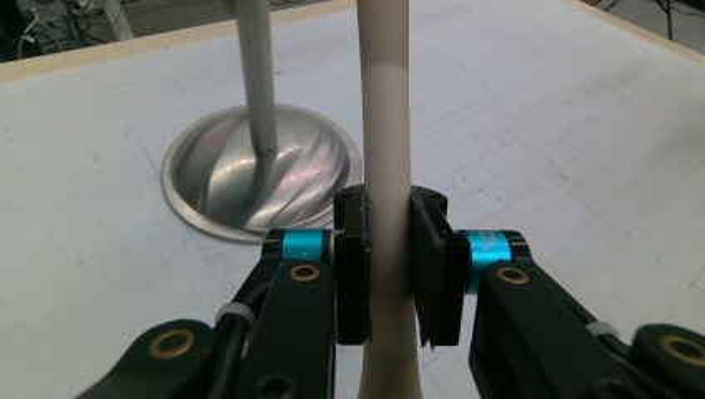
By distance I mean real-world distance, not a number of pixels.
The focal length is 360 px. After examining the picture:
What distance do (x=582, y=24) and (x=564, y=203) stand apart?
1.355ft

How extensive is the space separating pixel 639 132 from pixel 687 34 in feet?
9.71

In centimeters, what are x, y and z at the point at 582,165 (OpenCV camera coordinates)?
(20.7, -3.1, 32.2)

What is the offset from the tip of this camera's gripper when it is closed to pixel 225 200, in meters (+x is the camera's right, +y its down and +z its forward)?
(-0.097, -0.007, 0.133)

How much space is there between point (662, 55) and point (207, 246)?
0.63 metres

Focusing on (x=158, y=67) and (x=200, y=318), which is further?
(x=158, y=67)

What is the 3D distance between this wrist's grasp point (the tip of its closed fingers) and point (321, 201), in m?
0.15

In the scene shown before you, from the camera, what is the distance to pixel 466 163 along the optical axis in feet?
1.01

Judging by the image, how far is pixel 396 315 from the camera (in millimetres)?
97

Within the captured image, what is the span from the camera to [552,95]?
0.39m

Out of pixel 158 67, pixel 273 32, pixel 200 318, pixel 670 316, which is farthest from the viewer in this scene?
pixel 273 32

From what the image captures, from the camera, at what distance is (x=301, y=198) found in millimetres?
256

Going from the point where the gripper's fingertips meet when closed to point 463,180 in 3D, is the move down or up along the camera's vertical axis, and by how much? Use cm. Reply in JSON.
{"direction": "up", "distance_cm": 2.3}

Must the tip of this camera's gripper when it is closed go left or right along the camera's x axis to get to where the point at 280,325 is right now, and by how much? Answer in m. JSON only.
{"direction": "left", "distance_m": 0.021}

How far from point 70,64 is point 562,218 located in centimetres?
46.6

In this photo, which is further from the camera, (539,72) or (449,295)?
(539,72)

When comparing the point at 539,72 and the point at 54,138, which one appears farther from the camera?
the point at 539,72

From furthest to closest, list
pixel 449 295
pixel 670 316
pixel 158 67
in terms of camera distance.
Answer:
pixel 158 67, pixel 670 316, pixel 449 295

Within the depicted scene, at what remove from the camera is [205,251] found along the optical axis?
0.748 feet

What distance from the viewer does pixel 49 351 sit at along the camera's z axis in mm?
183

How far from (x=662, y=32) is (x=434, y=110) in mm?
2965

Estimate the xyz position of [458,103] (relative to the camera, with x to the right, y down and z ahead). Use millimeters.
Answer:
(106, -96, 362)

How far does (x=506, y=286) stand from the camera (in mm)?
66

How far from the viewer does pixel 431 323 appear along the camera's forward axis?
8.0 centimetres

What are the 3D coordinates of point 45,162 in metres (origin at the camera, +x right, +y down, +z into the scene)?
(-0.224, -0.027, 0.261)

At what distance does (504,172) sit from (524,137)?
60mm

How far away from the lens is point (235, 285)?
0.22m
